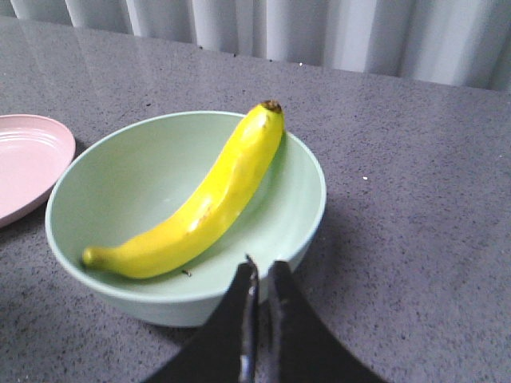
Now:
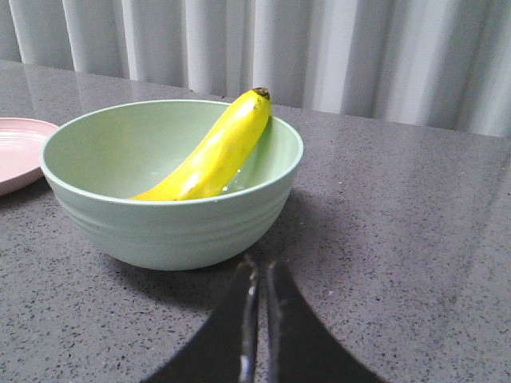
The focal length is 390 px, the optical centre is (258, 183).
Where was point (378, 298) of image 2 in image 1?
[404, 338]
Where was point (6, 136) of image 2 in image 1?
[13, 134]
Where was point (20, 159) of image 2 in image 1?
[31, 164]
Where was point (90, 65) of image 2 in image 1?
[88, 17]
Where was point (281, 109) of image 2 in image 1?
[299, 70]
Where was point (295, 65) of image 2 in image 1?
[314, 17]
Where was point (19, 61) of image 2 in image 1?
[13, 17]
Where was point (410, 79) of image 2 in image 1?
[447, 33]
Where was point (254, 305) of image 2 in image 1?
on the gripper
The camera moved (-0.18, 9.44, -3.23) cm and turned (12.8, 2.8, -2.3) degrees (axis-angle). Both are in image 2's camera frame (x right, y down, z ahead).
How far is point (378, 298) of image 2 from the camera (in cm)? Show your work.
Match in image 1: (404, 338)
Lens distortion: small
Without the rotation = (404, 338) rotated by (-12.8, -2.8, 2.3) degrees = (391, 453)
Parallax in y = 453 - 298 = 155 px
Pixels from centre = 453 - 183 = 270 px
Depth = (focal length × move down - pixels from centre × move ahead) / parallax = (390 × 9.44 - 270 × (-3.23)) / 155 = (3681.6 - (-872.1)) / 155 = 4553.7 / 155 = 29.4 cm
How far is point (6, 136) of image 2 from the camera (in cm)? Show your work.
Match in image 1: (13, 134)
Lens distortion: small
Without the rotation = (13, 134) rotated by (-12.8, -2.8, 2.3) degrees = (-12, 211)
Parallax in y = 211 - 136 = 75 px
Pixels from centre = 211 - 183 = 28 px
Depth = (focal length × move down - pixels from centre × move ahead) / parallax = (390 × 9.44 - 28 × (-3.23)) / 75 = (3681.6 - (-90.44)) / 75 = 3772.04 / 75 = 50.3 cm
